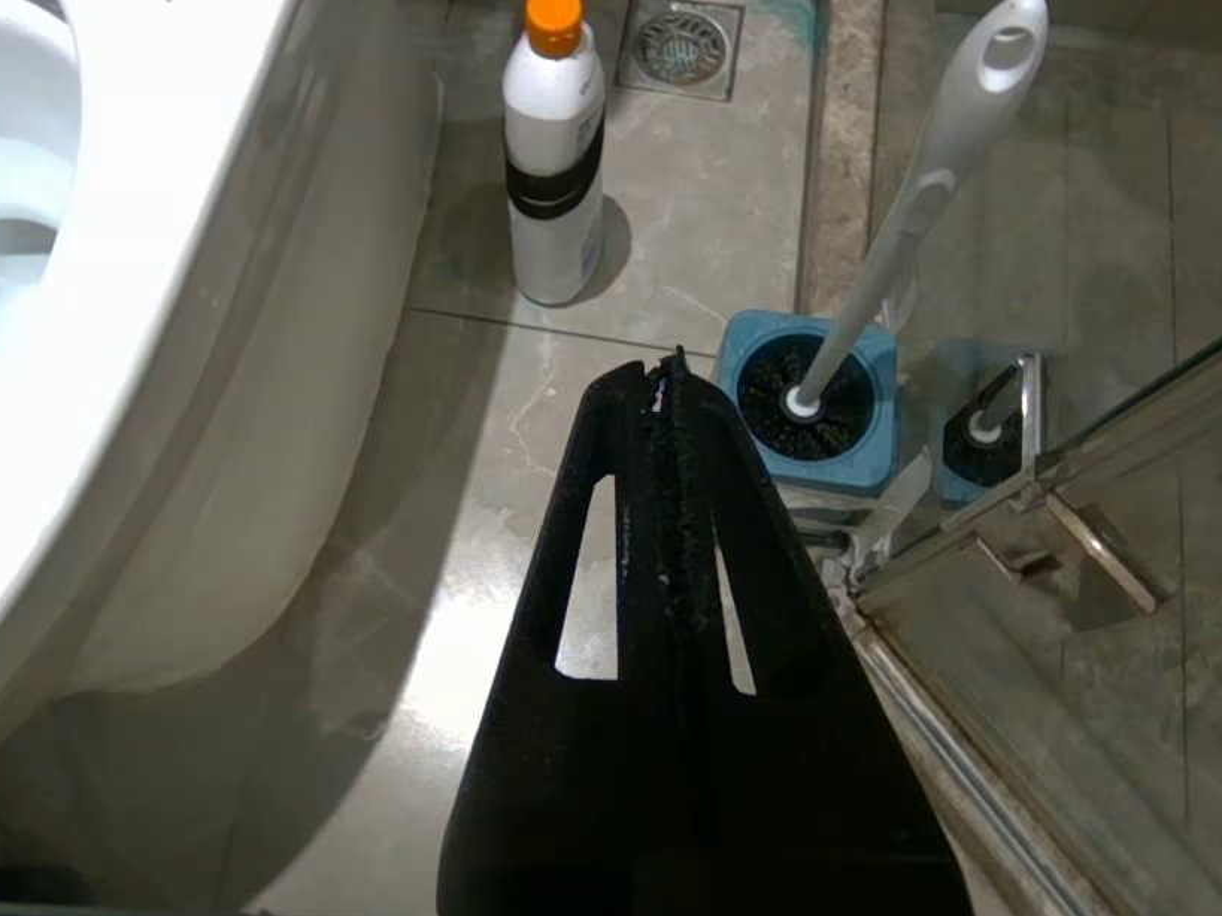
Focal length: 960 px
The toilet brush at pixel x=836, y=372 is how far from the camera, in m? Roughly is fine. I'd say 0.52m.
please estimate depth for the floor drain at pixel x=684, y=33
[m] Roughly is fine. It's roughly 0.85m from the lens.
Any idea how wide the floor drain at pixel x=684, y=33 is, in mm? I'd estimate 99mm.
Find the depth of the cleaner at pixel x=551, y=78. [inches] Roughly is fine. Its depth is about 21in.
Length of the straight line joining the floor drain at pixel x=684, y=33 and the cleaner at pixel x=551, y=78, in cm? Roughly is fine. Approximately 37cm.
